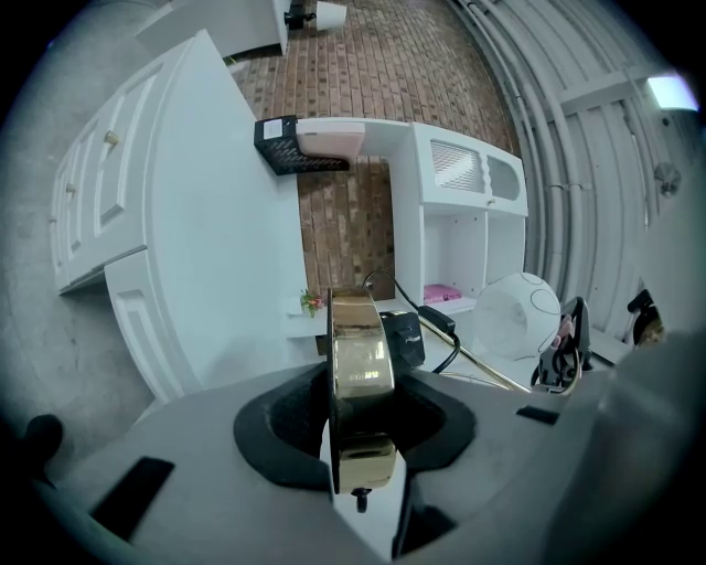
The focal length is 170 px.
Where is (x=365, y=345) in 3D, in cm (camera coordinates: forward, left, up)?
(8.9, -0.7, -3.6)

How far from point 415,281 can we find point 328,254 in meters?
0.432

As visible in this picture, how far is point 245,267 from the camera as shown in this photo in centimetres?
35.7

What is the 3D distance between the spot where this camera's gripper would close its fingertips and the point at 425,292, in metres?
0.694

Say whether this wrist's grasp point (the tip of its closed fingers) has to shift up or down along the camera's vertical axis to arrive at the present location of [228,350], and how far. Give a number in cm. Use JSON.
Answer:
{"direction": "down", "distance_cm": 7.1}

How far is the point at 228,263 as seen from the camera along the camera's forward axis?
0.942 ft

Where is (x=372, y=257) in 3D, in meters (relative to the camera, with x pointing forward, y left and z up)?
(0.844, -0.097, 0.123)

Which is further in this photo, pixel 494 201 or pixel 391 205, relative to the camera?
pixel 391 205

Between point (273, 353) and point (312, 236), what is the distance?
54.7cm

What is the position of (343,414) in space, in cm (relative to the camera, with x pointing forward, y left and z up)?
(7.2, 0.5, -6.8)

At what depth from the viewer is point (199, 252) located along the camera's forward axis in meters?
0.200

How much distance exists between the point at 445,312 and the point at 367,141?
0.744 m

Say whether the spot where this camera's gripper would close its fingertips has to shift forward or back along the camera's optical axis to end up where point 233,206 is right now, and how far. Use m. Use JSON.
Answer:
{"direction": "forward", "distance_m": 0.192}

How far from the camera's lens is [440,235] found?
79.5 cm

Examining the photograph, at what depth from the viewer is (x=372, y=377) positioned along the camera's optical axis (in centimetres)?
7.9

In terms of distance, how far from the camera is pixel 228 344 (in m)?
0.252

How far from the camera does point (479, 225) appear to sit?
596 millimetres

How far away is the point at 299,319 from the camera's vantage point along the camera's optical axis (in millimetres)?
622

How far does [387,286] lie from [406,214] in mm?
404

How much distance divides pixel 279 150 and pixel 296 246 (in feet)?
1.230

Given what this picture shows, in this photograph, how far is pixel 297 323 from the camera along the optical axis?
594 millimetres

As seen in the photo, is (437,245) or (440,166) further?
(437,245)

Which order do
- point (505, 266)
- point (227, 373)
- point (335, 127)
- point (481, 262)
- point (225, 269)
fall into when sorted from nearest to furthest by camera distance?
1. point (227, 373)
2. point (225, 269)
3. point (335, 127)
4. point (481, 262)
5. point (505, 266)

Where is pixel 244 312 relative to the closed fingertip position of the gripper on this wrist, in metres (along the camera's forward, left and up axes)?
(0.220, 0.251, -0.016)

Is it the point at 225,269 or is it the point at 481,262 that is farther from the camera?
the point at 481,262

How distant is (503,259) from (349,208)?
2.970ft

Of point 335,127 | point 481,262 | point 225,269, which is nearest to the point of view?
point 225,269
